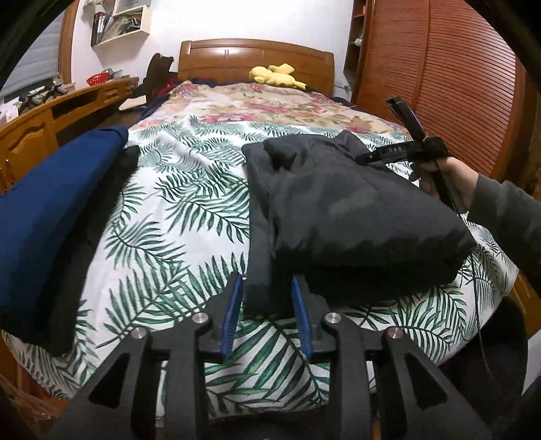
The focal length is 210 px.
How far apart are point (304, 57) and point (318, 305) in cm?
215.3

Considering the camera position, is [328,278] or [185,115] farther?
[185,115]

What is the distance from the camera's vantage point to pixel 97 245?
17.6 cm

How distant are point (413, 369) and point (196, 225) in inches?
9.06

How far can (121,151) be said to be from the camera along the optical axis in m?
0.25

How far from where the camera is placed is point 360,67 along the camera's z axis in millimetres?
1285

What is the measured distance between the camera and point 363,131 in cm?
76.8

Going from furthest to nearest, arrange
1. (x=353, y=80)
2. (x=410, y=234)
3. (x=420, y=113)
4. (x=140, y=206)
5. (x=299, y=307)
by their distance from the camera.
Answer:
(x=353, y=80) → (x=420, y=113) → (x=140, y=206) → (x=410, y=234) → (x=299, y=307)

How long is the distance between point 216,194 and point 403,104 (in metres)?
0.33

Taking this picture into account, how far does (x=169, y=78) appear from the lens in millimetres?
1173

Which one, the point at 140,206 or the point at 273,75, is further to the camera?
the point at 273,75

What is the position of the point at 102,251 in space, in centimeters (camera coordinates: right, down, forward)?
(-18.2, 2.8, 17.3)

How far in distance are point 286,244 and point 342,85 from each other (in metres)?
2.36

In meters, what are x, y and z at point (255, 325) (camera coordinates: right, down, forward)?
(-0.010, 0.073, 0.141)

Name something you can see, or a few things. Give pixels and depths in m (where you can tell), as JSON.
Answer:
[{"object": "yellow plush toy", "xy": [276, 76], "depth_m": 1.400}, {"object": "black padded jacket", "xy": [345, 217], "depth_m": 0.132}, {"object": "wooden headboard", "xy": [254, 58], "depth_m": 1.400}, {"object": "palm-leaf bedspread", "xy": [183, 210], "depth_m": 0.245}, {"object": "wooden desk", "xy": [41, 125]}, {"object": "slatted wooden wardrobe", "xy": [440, 85]}]

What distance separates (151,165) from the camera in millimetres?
355

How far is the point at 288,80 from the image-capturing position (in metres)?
1.44

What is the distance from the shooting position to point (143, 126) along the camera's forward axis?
0.61 metres
